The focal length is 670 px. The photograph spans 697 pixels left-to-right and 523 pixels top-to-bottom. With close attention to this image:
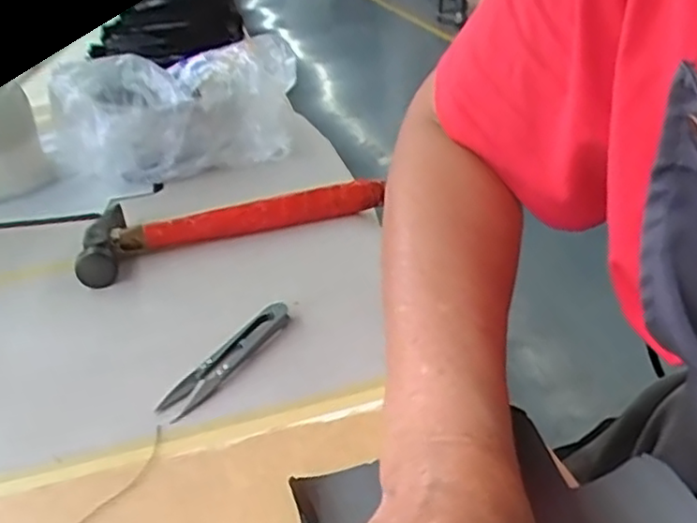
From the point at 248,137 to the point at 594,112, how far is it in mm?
408

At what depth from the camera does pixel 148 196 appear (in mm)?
620

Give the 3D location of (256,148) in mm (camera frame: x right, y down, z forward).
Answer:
(-89, -109, 647)

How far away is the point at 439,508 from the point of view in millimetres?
221

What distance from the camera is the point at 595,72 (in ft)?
0.922

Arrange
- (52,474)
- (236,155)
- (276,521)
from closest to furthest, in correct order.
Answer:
(276,521)
(52,474)
(236,155)

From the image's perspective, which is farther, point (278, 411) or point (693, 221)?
point (278, 411)

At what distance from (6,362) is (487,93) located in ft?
1.097

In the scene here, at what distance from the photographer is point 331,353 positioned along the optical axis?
401 mm

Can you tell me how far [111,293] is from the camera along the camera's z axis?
1.565ft

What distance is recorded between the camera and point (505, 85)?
32.6 centimetres

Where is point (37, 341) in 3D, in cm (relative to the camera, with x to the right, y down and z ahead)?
(-20.4, 5.3, 43.9)

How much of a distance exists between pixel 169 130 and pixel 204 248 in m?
0.143

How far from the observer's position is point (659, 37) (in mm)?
250

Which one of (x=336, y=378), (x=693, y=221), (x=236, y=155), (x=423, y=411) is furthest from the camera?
(x=236, y=155)

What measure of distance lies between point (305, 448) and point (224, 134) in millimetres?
374

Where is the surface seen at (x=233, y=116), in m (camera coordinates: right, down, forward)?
(-0.108, -0.137, 0.632)

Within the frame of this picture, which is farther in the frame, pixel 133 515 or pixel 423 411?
pixel 133 515

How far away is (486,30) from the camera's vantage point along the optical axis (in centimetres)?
32.4

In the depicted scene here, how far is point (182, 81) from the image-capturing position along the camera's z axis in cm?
68.8

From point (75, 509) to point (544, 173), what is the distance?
0.910 feet

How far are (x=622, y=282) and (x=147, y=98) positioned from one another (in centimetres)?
44.7

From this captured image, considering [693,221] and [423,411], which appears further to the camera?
[423,411]
